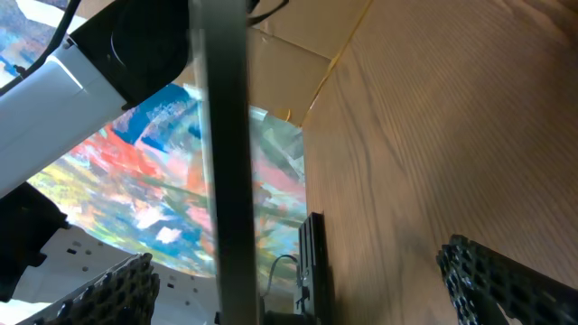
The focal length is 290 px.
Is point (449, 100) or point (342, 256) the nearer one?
point (449, 100)

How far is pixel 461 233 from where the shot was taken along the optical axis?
0.858 feet

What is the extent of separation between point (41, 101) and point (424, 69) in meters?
0.401

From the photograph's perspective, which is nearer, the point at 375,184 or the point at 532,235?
the point at 532,235

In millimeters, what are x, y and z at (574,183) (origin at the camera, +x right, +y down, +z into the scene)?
(191, 15, 193)

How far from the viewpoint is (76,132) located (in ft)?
0.716

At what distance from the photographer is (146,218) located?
121.8 cm

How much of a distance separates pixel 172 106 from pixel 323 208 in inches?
21.66

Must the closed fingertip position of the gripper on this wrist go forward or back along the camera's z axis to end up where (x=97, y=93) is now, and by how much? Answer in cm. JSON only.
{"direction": "forward", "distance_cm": 10.5}

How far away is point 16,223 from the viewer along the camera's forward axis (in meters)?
0.270

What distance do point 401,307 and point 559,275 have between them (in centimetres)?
15.0

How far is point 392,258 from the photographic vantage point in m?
0.335

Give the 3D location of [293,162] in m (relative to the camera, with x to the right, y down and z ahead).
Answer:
(0.023, 0.007, 0.978)

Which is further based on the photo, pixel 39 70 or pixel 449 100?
pixel 449 100

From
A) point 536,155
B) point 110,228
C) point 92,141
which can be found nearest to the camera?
point 536,155

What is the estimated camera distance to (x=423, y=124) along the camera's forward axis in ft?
1.155

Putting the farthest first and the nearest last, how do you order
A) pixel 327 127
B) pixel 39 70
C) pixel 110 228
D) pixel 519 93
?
1. pixel 110 228
2. pixel 327 127
3. pixel 519 93
4. pixel 39 70

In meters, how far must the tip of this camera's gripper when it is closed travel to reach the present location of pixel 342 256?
0.368

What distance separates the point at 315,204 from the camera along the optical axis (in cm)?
58.8

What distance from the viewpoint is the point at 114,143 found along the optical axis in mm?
948

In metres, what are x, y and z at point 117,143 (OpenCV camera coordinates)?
(-0.547, -0.055, 0.947)

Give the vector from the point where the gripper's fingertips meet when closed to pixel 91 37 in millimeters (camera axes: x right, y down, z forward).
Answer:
(-122, -112, 87)

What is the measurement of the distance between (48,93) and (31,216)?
0.153 metres

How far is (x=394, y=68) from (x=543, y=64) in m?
0.228

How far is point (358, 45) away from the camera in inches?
23.92

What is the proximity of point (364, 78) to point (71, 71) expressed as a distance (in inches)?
18.06

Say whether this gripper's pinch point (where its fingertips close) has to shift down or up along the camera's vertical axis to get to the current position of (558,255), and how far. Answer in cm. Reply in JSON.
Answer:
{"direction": "down", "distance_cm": 2.7}
